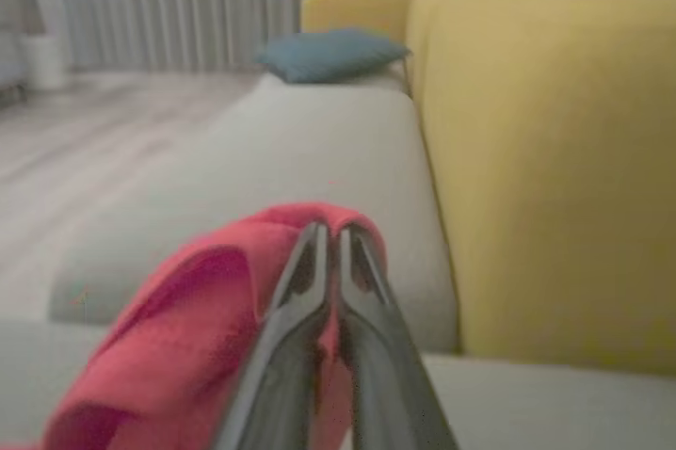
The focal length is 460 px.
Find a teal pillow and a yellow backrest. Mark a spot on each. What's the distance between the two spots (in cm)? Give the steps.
Teal pillow: at (330, 56), depth ≈ 162.6 cm
Yellow backrest: at (635, 105), depth ≈ 39.4 cm
Offset across the image ≈ 49.2 cm
Depth offset = 162.6 - 39.4 = 123.2 cm
Straight-line distance = √(offset across the image² + depth offset²) = √(49.2² + 123.2²) = 132.7 cm
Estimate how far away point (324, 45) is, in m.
1.697
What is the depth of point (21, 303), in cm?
109.6
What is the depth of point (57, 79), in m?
3.180
